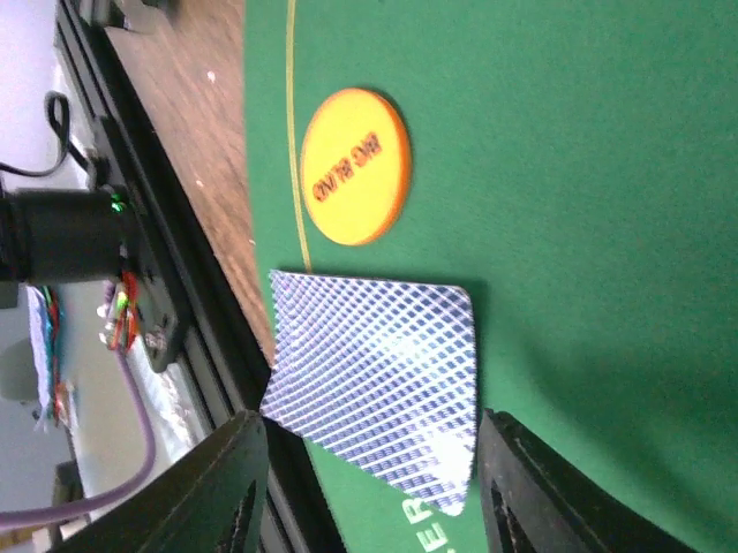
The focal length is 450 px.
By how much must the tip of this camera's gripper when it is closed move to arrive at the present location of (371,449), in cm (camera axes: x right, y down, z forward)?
(0.0, 2.1, 4.8)

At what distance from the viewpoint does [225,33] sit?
20.6 centimetres

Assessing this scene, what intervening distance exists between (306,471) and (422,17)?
0.184m

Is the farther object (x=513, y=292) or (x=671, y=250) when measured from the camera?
(x=513, y=292)

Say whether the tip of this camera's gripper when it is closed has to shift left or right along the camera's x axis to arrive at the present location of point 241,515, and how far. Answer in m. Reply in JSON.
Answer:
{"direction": "left", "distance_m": 0.017}

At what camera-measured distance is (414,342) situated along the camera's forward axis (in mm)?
131

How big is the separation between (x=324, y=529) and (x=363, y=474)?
0.059m

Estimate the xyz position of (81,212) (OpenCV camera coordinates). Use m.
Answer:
(-0.178, -0.040, 0.278)

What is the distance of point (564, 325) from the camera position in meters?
0.101

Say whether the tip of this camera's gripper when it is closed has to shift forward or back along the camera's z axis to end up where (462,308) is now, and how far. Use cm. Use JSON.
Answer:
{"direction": "forward", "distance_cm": 2.3}

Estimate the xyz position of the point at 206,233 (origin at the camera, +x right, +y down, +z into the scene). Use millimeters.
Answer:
(-85, -23, 240)

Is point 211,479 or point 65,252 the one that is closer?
point 211,479

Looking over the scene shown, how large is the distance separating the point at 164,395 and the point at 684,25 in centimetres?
32.4

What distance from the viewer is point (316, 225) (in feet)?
0.522

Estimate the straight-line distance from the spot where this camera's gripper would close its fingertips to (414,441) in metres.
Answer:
0.041

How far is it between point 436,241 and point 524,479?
0.072m

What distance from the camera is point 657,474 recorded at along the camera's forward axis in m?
0.090

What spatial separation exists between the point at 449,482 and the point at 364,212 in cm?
8.2

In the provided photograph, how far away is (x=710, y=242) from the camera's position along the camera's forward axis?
0.262 ft

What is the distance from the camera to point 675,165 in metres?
0.083

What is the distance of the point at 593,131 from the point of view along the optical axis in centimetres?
9.3

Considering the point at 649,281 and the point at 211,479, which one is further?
the point at 649,281

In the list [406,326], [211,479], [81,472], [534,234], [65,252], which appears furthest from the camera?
[81,472]

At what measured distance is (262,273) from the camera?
7.71 inches

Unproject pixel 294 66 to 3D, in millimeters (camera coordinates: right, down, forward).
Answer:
(-27, -78, 165)

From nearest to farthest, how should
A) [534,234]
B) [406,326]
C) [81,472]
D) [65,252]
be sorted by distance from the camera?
[534,234], [406,326], [65,252], [81,472]

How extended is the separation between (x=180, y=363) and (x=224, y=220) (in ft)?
0.361
